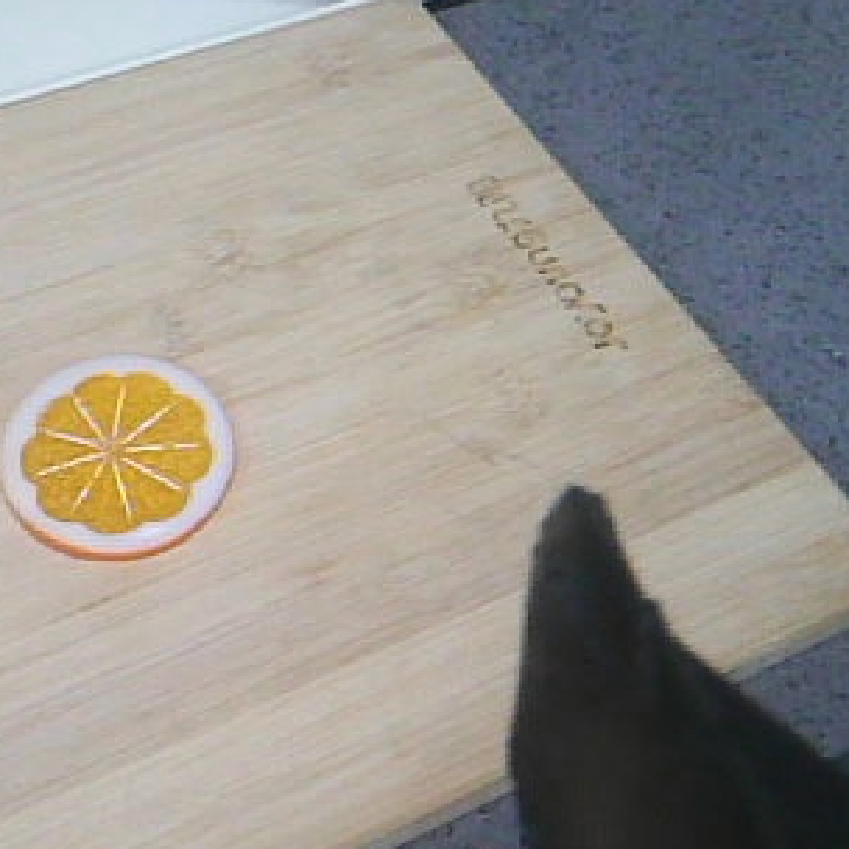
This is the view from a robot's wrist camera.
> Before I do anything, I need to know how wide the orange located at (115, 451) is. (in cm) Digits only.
5.5
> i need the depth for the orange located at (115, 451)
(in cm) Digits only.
33.3
